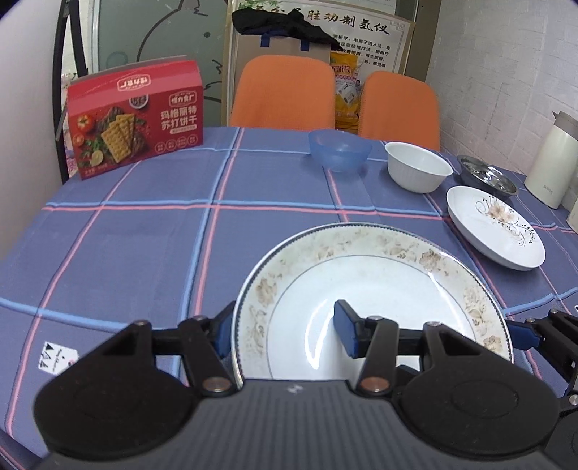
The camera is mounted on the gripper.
From this vantage point, how far off is the steel bowl at (x=488, y=175)?
43.5 cm
How far does the camera sit from the red cracker box at (x=136, y=116)?
32.2 cm
What's the distance to the spot at pixel (x=461, y=163) from the camera position?
40.9 cm
Could you work out the distance between the steel bowl at (x=488, y=175) and the red cracker box at (x=136, y=116)?
64.3 cm
Depth difference? the spot at pixel (x=344, y=38) vs. the spot at pixel (x=343, y=207).
74.5 cm
